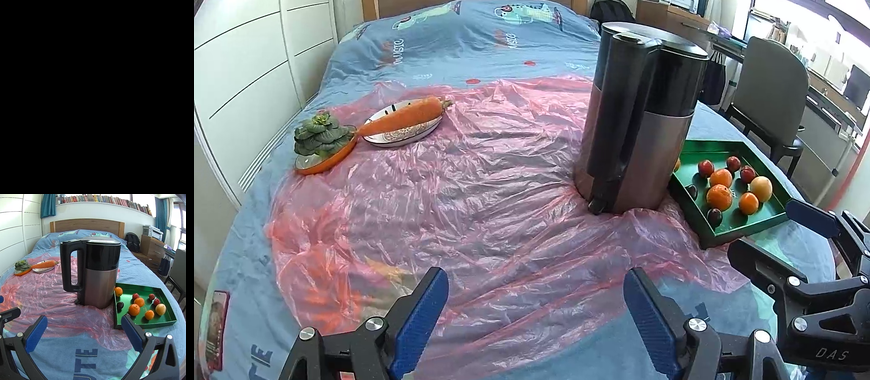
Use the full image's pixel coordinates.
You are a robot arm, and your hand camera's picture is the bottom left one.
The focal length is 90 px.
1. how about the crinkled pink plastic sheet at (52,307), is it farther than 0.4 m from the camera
No
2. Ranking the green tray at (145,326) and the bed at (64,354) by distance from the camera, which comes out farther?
The green tray
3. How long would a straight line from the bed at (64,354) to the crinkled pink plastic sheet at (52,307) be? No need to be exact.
Roughly 0.18 m
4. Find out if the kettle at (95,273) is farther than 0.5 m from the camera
No
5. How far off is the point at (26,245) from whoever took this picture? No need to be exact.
Roughly 1.11 m
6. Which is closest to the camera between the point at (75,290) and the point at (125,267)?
The point at (75,290)
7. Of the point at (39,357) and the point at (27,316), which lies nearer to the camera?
The point at (39,357)
